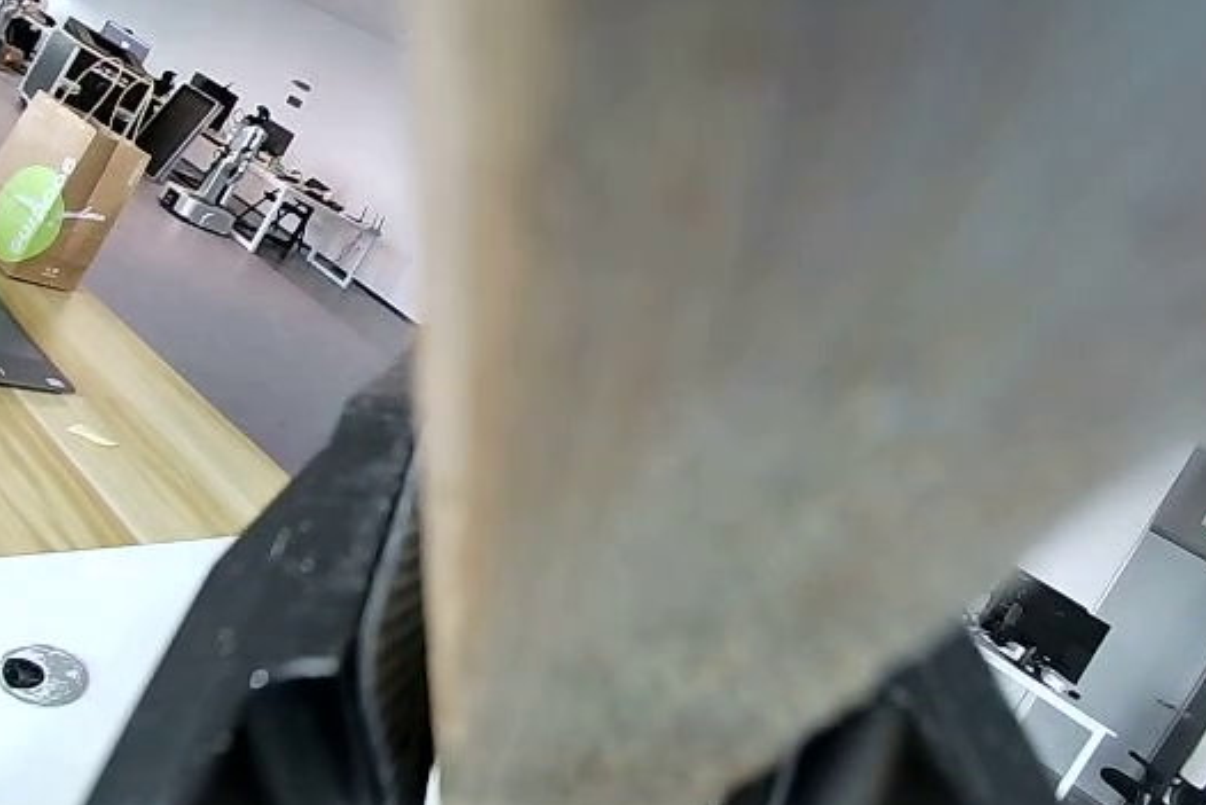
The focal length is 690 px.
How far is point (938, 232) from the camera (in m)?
0.04
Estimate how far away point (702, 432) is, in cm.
4.5
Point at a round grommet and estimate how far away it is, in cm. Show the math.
Position in the image: (44, 673)
Endpoints: (33, 705), (52, 648)
Span in pixels = √((52 - 33)² + (705 - 648)²) = 60 px
True span ≈ 4.4 cm
Depth = focal length · true span / span in pixels = 690 · 4.4 / 60 = 50.6 cm
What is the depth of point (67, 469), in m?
0.72
